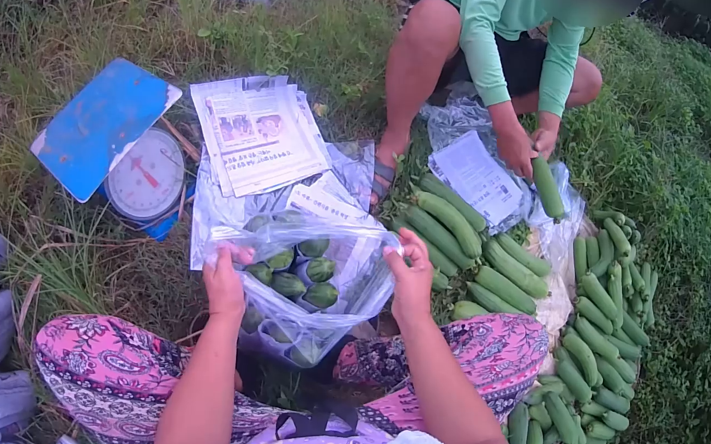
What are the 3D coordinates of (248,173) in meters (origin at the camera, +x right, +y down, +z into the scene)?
(-0.255, -0.117, 0.770)

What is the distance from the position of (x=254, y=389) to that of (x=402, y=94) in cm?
71.9

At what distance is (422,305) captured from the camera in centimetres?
44.6

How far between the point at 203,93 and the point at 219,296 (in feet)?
1.798

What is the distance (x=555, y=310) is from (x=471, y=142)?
0.623 metres

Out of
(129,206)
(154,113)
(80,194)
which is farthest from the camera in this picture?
(129,206)

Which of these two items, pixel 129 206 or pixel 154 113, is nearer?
pixel 154 113

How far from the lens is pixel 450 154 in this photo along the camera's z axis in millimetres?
1017

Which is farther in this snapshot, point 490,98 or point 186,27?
point 186,27

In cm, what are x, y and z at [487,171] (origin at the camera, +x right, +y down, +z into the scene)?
(43.3, -16.2, 102.8)

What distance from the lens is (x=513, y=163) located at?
0.711m

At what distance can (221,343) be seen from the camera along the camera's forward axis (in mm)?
395

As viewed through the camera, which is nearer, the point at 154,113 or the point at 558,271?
the point at 154,113

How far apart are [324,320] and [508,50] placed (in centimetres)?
95.4

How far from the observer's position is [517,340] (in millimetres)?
469

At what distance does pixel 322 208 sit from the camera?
0.821m

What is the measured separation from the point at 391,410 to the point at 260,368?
0.960 feet

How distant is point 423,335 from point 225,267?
28.6cm

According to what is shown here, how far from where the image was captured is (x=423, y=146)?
38.38 inches

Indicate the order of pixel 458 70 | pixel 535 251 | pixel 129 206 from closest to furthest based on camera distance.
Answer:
pixel 129 206
pixel 458 70
pixel 535 251

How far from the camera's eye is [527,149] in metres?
0.706

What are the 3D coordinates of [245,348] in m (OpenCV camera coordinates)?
(-0.217, 0.254, 0.610)

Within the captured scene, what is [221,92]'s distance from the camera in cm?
75.0
